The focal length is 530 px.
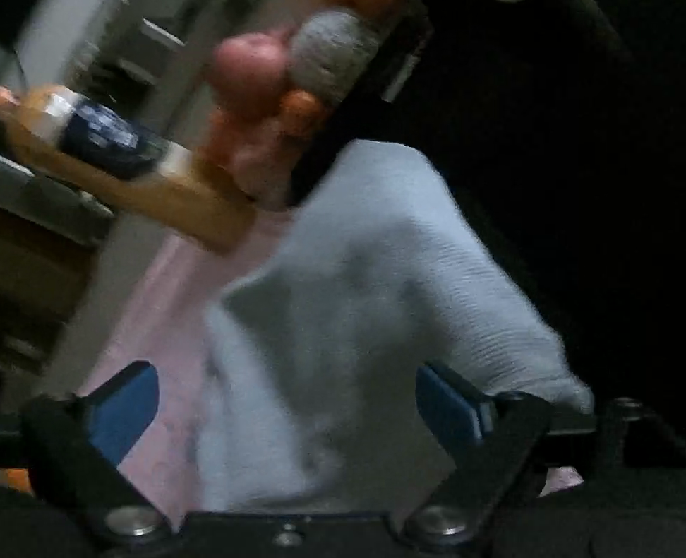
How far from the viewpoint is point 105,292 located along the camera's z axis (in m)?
2.127

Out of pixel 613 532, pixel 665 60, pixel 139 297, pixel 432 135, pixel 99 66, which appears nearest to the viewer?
pixel 613 532

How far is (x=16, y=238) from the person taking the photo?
83.45 inches

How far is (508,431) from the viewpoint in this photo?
0.280ft

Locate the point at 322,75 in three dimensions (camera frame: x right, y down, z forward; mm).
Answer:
(-15, -167, 410)

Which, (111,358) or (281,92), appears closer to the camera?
(281,92)

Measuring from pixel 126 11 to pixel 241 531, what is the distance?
229.9cm

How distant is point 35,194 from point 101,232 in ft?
1.272

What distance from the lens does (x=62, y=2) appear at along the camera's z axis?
1.835m

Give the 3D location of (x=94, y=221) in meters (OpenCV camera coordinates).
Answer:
(-1.201, -0.271, 2.328)

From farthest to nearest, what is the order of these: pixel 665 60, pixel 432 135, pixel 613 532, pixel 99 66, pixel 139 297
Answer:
pixel 99 66 > pixel 139 297 > pixel 432 135 > pixel 665 60 > pixel 613 532

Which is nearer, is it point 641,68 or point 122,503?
point 122,503

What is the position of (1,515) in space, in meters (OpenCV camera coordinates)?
(-0.041, 0.030, 0.049)

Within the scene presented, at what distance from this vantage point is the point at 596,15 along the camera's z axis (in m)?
0.293

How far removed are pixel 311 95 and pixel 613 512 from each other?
41.0 centimetres

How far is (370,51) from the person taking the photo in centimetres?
40.5

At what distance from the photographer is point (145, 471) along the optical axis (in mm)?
508

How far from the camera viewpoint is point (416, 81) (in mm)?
418

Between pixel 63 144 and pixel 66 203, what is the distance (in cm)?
210.6

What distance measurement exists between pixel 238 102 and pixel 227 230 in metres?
0.137

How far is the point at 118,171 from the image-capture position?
0.445m

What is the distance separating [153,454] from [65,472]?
500 millimetres

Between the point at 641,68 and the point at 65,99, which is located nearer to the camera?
the point at 641,68
